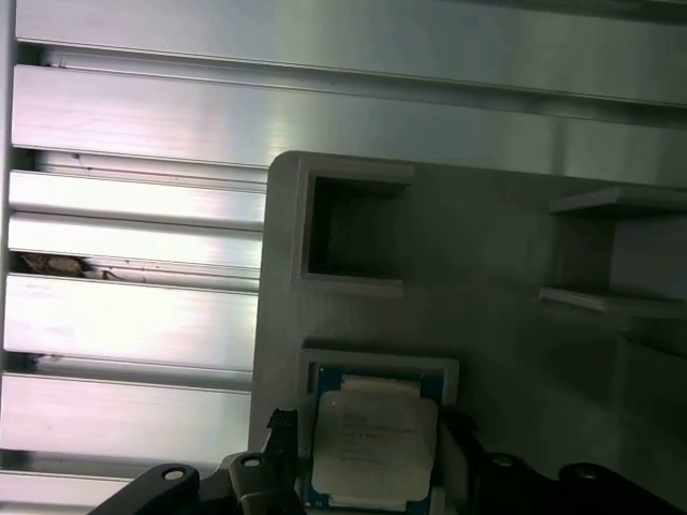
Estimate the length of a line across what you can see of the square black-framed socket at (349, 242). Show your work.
Actual size ~ 4.0 cm
Edge pixels: (345, 292), (357, 160)
Size in pixels = sqrt((357 - 345)**2 + (292 - 160)**2) = 133 px
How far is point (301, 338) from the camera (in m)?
0.161
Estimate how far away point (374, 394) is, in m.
0.148
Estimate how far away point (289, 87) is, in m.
0.163
